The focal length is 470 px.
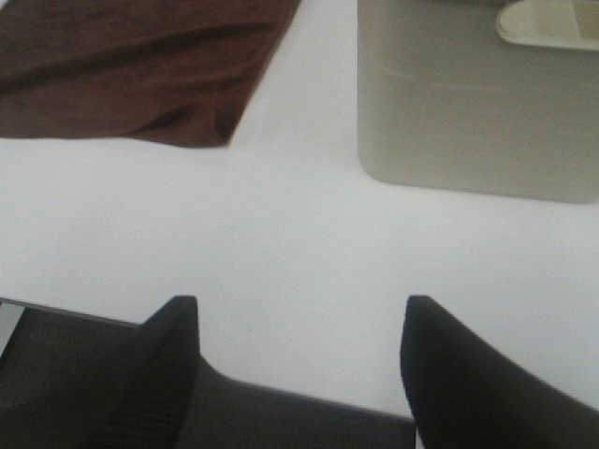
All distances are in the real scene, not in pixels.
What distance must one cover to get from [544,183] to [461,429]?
12.81 inches

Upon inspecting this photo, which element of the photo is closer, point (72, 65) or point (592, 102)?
point (592, 102)

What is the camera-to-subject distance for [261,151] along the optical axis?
434 millimetres

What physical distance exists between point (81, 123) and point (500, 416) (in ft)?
1.522

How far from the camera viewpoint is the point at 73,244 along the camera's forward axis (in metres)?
0.394

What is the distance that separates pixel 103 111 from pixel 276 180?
0.186 metres

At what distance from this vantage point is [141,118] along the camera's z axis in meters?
0.447

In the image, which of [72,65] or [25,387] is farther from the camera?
[72,65]

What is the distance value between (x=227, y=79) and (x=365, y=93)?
0.621 feet

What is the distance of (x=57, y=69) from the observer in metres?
0.477

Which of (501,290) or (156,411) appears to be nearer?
(156,411)

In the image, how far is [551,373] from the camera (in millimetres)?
328

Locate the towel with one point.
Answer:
(140, 65)

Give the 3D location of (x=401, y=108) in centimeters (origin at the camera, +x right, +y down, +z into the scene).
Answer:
(6.6, -6.5, 30.7)

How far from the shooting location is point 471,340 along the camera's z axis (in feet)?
0.307

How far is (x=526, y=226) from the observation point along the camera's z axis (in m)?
0.383

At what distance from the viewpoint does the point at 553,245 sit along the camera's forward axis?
376mm

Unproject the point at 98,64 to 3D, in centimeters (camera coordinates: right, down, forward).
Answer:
(-20.4, -14.6, 47.9)
